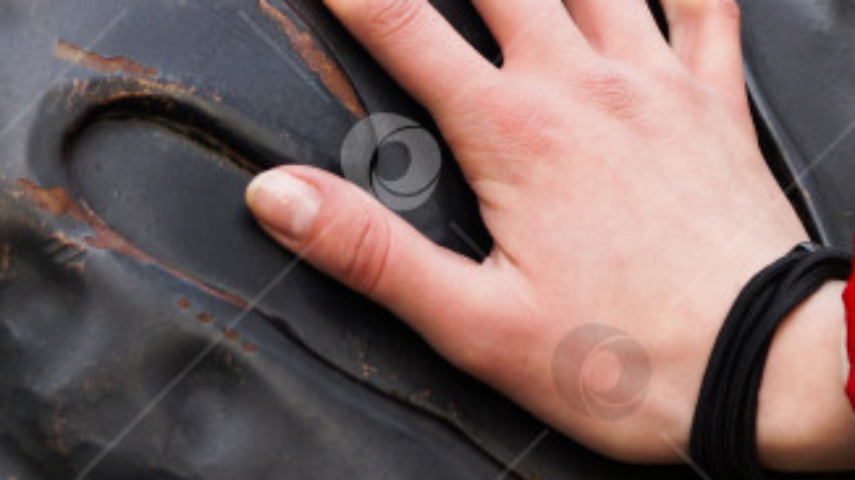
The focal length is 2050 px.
Along whichever side is longest, how long is the black hair elastic band @ 748,363? Round it. 6 cm
How far from the camera would you say the black hair elastic band @ 748,363 is? Round it. 45 cm
